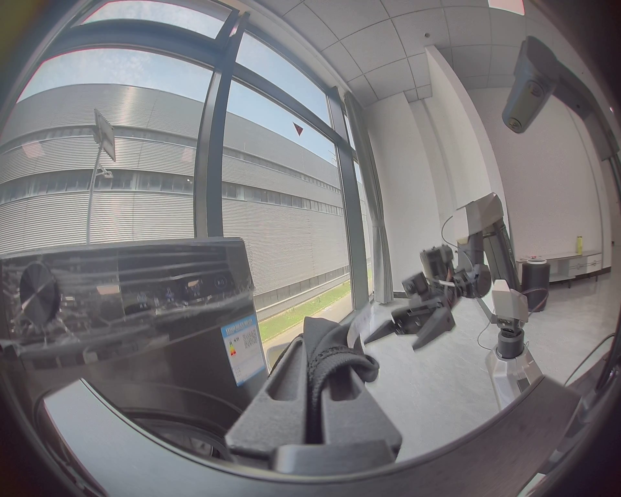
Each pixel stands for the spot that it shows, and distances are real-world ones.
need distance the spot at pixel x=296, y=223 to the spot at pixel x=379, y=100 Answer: 97.6 in
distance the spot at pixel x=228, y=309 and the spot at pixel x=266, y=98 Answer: 59.0 in
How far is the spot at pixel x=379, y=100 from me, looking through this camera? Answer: 74.8 in
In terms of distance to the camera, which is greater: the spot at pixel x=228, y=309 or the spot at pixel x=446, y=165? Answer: the spot at pixel x=446, y=165
